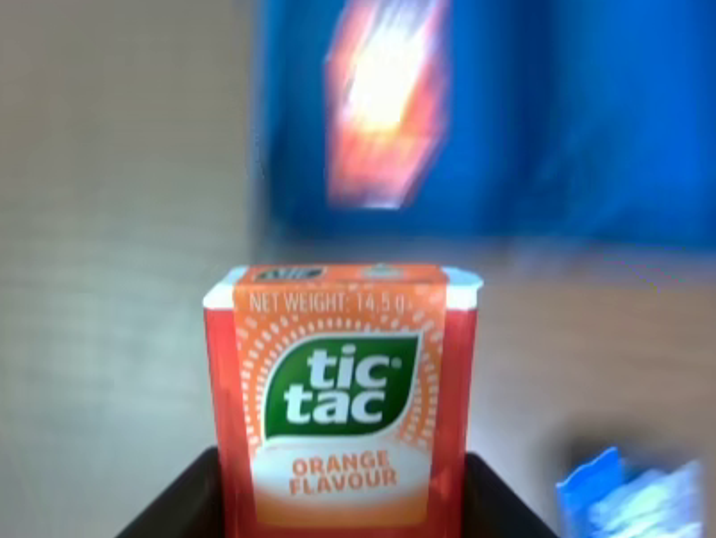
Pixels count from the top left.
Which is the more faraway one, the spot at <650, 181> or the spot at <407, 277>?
The spot at <650, 181> lies farther out.
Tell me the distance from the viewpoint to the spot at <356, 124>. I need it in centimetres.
It's about 24.1 cm away.
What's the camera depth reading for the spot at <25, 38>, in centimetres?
I'd say 23.6 cm.
